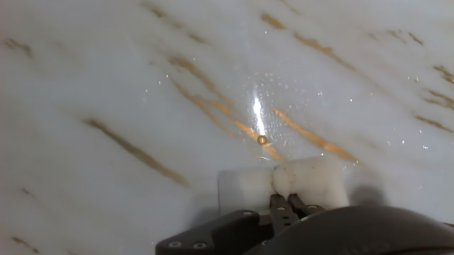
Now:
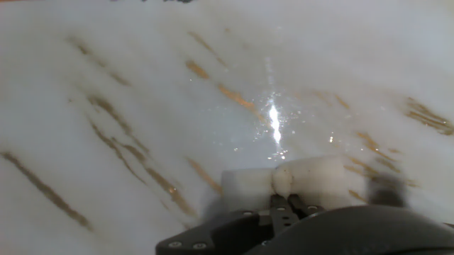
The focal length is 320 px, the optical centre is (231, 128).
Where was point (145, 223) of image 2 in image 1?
[240, 174]
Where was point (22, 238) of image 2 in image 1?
[118, 202]
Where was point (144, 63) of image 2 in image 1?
[219, 21]
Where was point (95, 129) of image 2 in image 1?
[179, 89]
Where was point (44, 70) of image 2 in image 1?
[121, 37]
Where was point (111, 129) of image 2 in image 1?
[194, 88]
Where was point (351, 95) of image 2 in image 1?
[424, 32]
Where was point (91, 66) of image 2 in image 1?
[168, 29]
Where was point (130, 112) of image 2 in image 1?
[211, 70]
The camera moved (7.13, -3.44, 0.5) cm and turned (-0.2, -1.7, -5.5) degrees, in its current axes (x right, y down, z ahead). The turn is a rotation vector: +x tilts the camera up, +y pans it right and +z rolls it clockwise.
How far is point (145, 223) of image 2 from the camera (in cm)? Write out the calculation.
Match in image 1: (240, 174)
Lens distortion: small
With the camera's turn undone = (240, 174) rotated by (0.2, 1.7, 5.5) degrees = (245, 174)
Shift in x = 245 − 145 = 100 px
Pixels from centre = 245 − 231 = 14 px
Depth = (focal length × move right − pixels from centre × move ahead) / shift = (320 × 7.13 − 14 × 0.5) / 100 = (2281.6 − 7) / 100 = 2274.6 / 100 = 22.7 cm
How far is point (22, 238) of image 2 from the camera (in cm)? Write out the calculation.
Match in image 1: (118, 202)
Lens distortion: small
With the camera's turn undone = (118, 202) rotated by (0.2, 1.7, 5.5) degrees = (122, 189)
Shift in x = 122 − 22 = 100 px
Pixels from centre = 122 − 231 = -109 px
Depth = (focal length × move right − pixels from centre × move ahead) / shift = (320 × 7.13 − (-109) × 0.5) / 100 = (2281.6 − (-54.5)) / 100 = 2336.1 / 100 = 23.4 cm
